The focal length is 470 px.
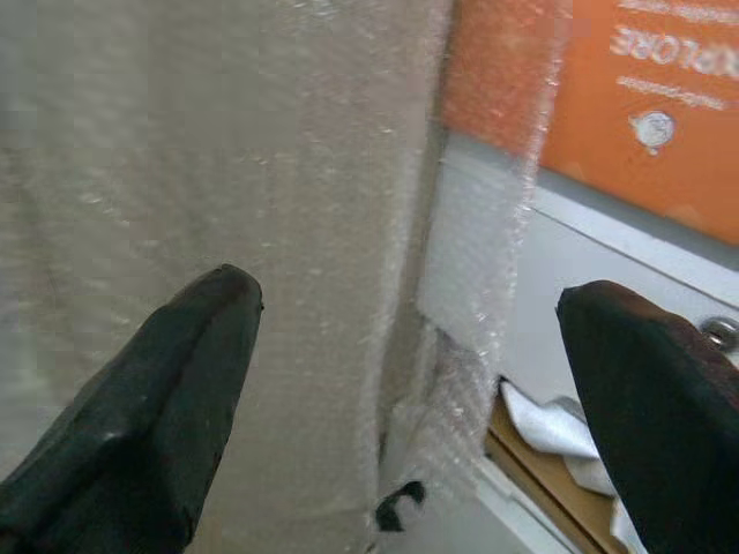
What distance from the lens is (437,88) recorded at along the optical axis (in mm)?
256

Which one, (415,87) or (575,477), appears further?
(575,477)

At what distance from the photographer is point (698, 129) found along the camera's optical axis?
0.763 ft

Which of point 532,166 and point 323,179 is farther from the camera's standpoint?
point 532,166

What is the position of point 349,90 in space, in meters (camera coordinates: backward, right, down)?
(-0.213, -0.009, -0.083)

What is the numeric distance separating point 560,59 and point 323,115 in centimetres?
14.7

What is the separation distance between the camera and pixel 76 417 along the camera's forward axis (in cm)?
5.8

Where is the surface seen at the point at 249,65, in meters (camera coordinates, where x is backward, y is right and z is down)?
(-0.174, -0.044, -0.077)

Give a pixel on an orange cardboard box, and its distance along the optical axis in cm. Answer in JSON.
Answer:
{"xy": [647, 104], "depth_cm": 24.4}

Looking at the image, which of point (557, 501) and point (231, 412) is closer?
point (231, 412)

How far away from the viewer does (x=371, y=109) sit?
23.0 cm

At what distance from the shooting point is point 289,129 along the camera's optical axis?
200 millimetres

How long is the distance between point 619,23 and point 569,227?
0.372 ft

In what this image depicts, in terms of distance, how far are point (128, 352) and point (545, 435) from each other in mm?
363

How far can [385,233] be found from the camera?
0.937 ft

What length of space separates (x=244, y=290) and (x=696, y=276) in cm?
26.3

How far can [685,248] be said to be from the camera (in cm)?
25.7

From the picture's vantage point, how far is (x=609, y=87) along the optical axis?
0.253 m
